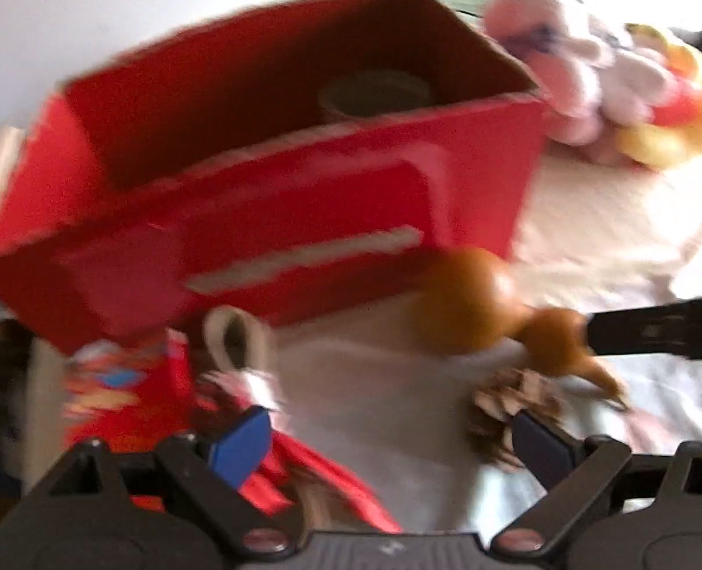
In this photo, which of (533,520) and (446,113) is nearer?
(533,520)

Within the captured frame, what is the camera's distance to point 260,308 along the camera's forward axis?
0.805 feet

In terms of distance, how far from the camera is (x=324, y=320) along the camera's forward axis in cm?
26.4

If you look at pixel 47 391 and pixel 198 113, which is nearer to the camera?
pixel 47 391

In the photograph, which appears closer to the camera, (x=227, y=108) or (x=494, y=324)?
(x=494, y=324)

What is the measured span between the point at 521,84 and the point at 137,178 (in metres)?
0.33

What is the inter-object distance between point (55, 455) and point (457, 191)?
1.007 ft

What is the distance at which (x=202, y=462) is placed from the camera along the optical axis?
84 mm

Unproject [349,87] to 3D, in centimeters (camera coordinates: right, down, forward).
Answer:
(-0.4, -15.8, 32.4)

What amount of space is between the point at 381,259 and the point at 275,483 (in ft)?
0.43

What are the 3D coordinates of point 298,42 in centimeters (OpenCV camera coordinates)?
(-4.4, -18.6, 29.7)

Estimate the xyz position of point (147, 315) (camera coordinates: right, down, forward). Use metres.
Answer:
(-0.114, 0.015, 0.224)

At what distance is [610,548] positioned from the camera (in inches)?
1.89

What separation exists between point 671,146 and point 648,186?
0.145 feet

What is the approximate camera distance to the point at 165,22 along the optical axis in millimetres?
549

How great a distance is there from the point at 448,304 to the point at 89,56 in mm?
700

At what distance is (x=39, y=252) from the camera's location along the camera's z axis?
0.17 m

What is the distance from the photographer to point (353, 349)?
250 millimetres

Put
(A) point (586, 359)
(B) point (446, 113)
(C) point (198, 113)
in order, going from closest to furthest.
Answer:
(B) point (446, 113), (A) point (586, 359), (C) point (198, 113)

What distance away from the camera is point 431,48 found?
0.27 metres

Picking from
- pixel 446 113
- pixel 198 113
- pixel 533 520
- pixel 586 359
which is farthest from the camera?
pixel 198 113

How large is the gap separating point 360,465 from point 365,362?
0.197 feet

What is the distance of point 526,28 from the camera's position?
0.833 ft
